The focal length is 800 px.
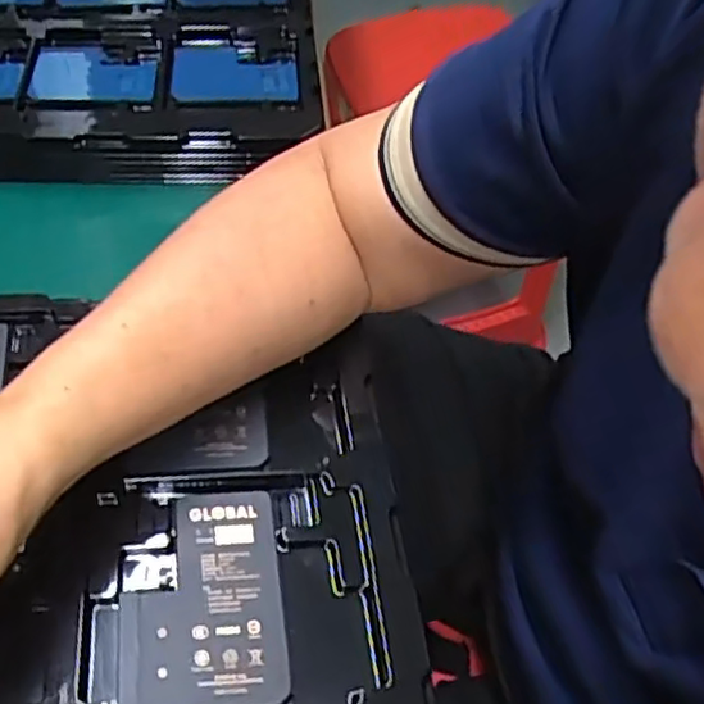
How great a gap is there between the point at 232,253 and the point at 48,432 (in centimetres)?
11.9

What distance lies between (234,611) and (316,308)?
13.5 cm

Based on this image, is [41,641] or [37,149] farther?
[37,149]

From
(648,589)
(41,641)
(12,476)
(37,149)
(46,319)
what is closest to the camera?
(12,476)

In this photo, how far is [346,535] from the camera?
1.138ft

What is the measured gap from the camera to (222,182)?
0.528 m

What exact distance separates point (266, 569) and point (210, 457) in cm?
5.9

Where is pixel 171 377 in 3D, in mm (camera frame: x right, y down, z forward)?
(-74, 10, 315)

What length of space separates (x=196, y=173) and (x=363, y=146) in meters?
0.185

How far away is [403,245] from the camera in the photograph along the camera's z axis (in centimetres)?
36.4

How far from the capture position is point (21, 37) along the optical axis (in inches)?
22.08

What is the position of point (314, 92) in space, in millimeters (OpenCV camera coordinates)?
(-28, -180, 549)

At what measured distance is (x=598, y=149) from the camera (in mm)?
274

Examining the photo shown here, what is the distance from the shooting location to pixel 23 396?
26.9 cm

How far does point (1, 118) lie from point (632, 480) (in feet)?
1.429

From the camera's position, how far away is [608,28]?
10.52 inches

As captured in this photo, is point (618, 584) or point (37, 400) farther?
point (618, 584)

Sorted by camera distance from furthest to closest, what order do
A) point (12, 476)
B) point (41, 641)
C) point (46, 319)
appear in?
1. point (46, 319)
2. point (41, 641)
3. point (12, 476)

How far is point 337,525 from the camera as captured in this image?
35.0 cm

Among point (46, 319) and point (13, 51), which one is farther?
point (13, 51)

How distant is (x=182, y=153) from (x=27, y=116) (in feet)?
0.360

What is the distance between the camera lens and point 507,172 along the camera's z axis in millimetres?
320

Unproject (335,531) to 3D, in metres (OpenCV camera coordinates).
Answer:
(-0.009, 0.077, 0.348)
